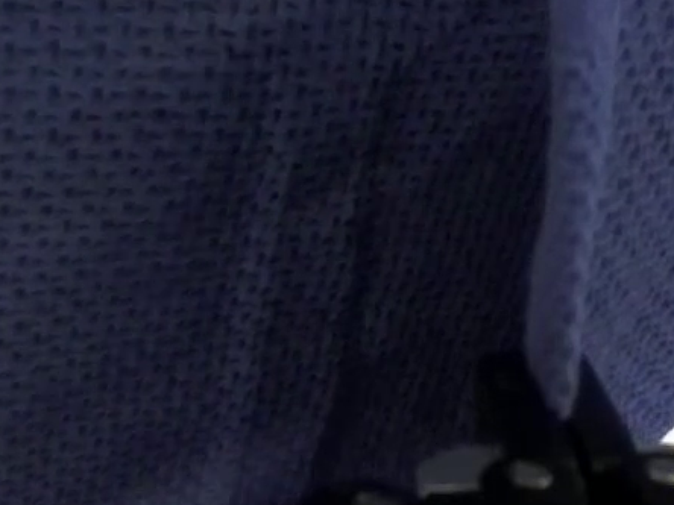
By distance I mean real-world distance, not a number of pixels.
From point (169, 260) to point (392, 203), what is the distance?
4.4 centimetres

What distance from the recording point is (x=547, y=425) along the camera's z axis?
143 millimetres

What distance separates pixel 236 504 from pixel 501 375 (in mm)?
117

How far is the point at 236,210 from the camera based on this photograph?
0.691 feet

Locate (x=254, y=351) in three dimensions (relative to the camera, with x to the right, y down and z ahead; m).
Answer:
(-0.017, 0.021, 0.232)

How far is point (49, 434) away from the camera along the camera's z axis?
0.751ft

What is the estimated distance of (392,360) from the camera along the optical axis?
0.783ft

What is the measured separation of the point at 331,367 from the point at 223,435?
1.13 inches

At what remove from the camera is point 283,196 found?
0.211m

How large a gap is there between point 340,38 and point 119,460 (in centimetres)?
10.6

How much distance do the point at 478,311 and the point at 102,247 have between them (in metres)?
0.078

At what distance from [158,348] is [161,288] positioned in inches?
0.59

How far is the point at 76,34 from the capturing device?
0.592 ft

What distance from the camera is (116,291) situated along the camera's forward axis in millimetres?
214

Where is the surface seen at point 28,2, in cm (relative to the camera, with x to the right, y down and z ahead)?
(-4.8, -3.9, 17.5)

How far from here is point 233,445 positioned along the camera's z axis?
0.245 meters

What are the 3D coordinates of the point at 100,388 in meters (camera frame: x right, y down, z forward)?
(-0.048, 0.028, 0.226)

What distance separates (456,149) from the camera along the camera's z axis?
0.209 m
